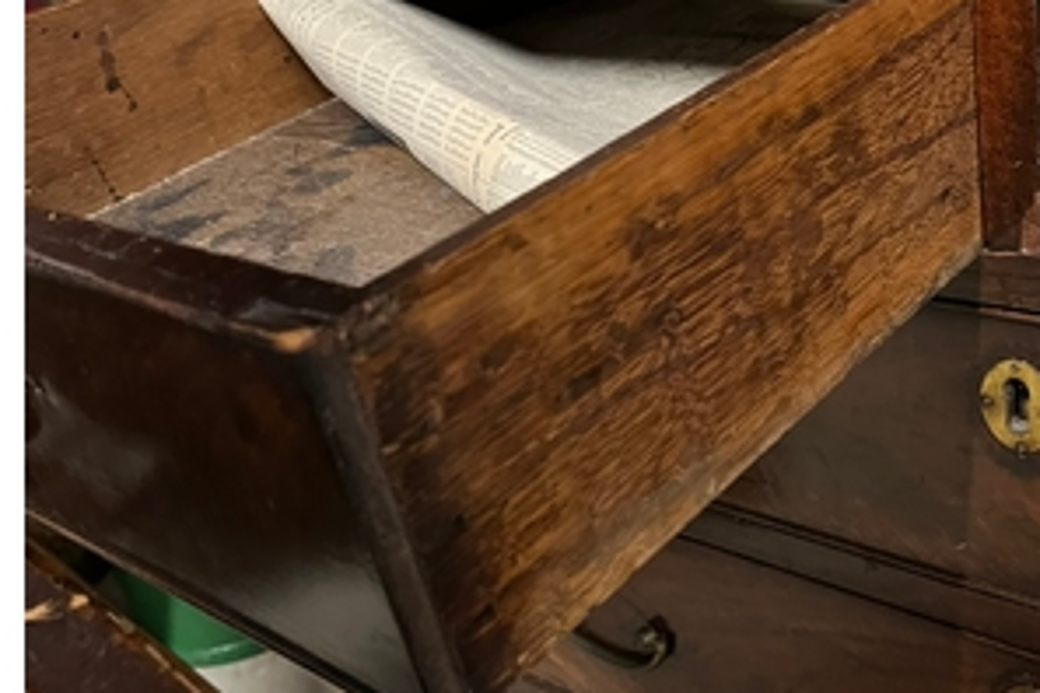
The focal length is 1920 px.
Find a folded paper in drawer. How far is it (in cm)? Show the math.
Location: (527, 71)
Edge pixels: (323, 78), (828, 8)
Apparent size = sqrt((828 - 323)^2 + (78 - 8)^2) = 510 px
Real size ≈ 30.4 cm
Distance from the camera = focal length * real size / apparent size = 1920 * 30.4 / 510 = 114.4 cm
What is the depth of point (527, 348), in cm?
75.9
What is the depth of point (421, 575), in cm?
74.3
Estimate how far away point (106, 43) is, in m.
1.187
